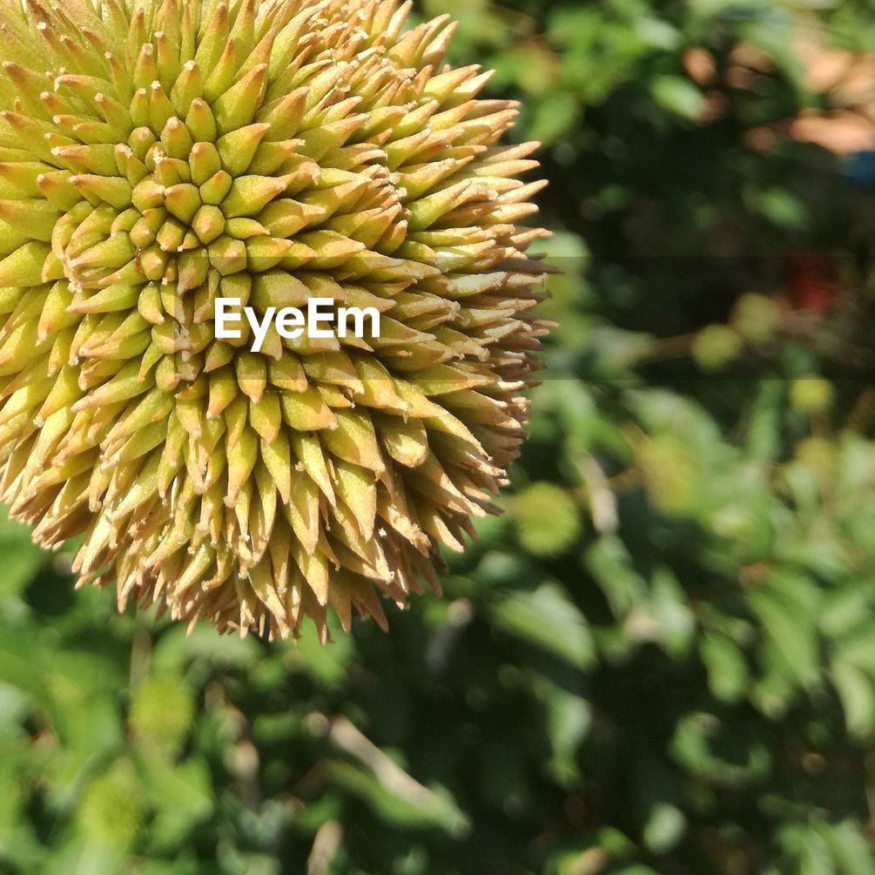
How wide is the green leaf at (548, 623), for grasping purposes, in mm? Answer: 30
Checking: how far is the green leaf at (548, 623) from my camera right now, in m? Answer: 0.773
